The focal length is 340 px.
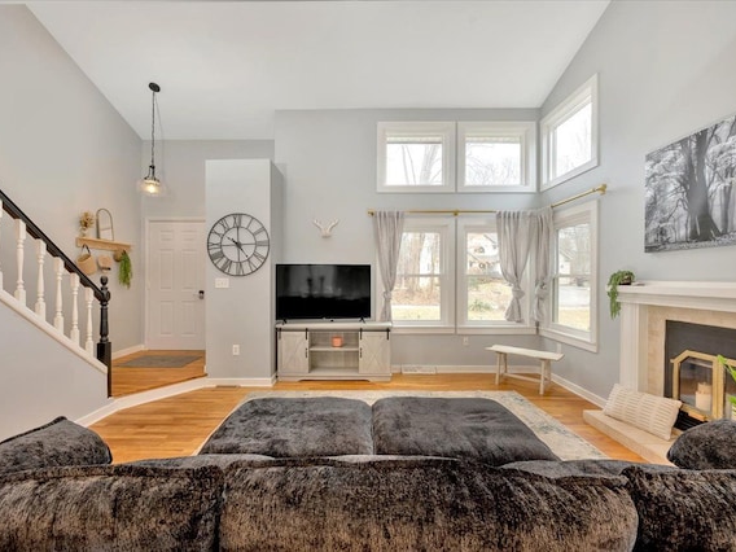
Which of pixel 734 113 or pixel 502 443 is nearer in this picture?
pixel 502 443

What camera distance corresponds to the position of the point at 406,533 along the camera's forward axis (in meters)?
0.68

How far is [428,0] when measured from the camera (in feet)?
10.9

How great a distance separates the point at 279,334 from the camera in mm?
4213

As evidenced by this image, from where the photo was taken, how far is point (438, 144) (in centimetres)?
478

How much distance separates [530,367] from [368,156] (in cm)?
357

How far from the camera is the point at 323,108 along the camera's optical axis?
4607 mm

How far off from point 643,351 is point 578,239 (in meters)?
1.44

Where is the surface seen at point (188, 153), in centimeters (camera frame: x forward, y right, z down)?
(526, -281, -191)

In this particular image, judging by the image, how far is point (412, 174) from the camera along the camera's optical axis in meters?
4.76

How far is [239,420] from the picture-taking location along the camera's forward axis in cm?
185

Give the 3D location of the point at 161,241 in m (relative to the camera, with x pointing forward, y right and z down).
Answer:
(5.28, -3.25, -0.54)

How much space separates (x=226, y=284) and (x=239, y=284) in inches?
6.0

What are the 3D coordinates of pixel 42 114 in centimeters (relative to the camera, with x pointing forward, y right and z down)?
(373, -366, -181)

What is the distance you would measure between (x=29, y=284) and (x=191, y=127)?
2.90 m

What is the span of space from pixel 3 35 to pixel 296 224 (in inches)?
135

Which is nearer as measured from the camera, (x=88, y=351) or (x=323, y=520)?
(x=323, y=520)

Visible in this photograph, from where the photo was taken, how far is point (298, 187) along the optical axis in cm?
463

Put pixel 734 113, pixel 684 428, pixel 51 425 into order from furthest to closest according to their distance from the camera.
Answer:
1. pixel 684 428
2. pixel 734 113
3. pixel 51 425

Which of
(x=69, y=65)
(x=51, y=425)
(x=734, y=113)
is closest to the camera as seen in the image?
(x=51, y=425)

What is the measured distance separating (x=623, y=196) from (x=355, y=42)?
312 cm

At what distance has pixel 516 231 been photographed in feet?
14.9
